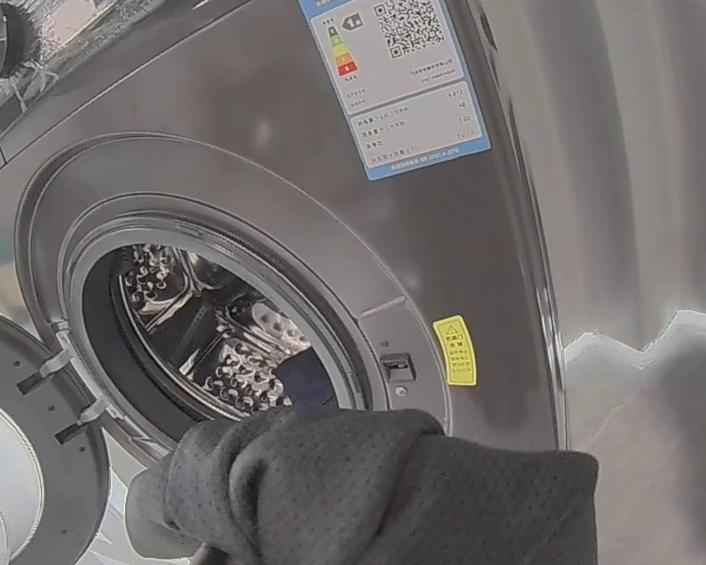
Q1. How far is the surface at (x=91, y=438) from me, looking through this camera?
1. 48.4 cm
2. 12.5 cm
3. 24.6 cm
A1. 1

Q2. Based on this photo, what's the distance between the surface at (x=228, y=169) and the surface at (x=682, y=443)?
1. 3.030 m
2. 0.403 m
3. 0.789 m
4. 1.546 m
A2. 3

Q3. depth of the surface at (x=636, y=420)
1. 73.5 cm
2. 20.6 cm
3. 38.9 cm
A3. 1

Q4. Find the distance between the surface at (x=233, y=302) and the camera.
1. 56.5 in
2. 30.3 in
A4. 2

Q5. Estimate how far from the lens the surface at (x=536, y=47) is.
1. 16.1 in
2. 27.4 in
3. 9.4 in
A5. 2

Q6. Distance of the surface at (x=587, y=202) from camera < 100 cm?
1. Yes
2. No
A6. 1

